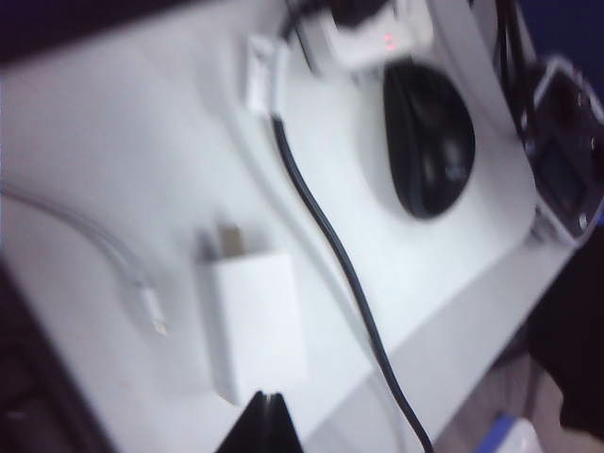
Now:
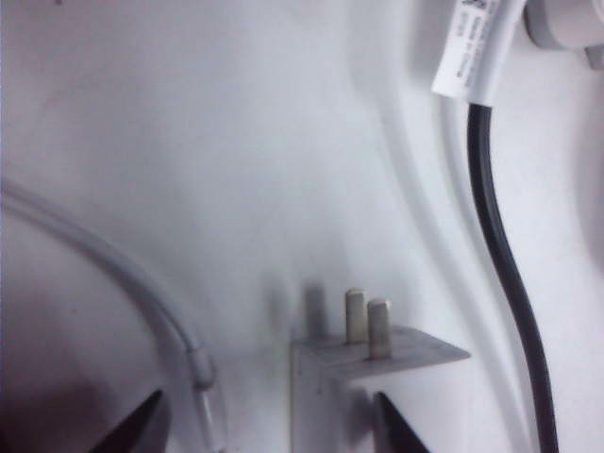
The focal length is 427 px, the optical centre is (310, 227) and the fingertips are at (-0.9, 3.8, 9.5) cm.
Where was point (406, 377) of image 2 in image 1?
[253, 262]
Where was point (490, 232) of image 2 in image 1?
[297, 184]
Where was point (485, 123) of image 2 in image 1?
[281, 124]
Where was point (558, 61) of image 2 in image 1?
[334, 86]
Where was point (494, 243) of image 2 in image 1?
[300, 190]
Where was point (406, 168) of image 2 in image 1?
[246, 156]
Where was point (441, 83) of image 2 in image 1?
[251, 104]
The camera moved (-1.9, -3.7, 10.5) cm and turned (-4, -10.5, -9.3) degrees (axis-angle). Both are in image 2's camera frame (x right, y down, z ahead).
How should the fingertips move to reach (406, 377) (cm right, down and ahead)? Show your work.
In image 1: (253, 262)
Lens distortion: small
Without the rotation = (253, 262) rotated by (4, 10.5, 9.3) degrees = (329, 229)
Shift in y = 229 - 377 = -148 px
Pixels from centre = 229 - 227 = 2 px
Depth = (focal length * move down - pixels from centre * move ahead) / shift = (427 * (-3.7) - 2 * 10.5) / (-148) = (-1579.9 - 21) / (-148) = -1600.9 / (-148) = 10.8 cm
Right of the camera = (x - centre x) * depth / focal length = (406 - 310) * 10.8 / 427 = 2.4 cm
Down from the camera = (y - centre y) * depth / focal length = (377 - 227) * 10.8 / 427 = 3.8 cm
From the fingertips = (right, down, depth) - fingertips = (2.4, 3.8, 10.8) - (-0.9, 3.8, 9.5) = (3.3, 0.0, 1.3) cm
Is that point where the fingertips would close? maybe
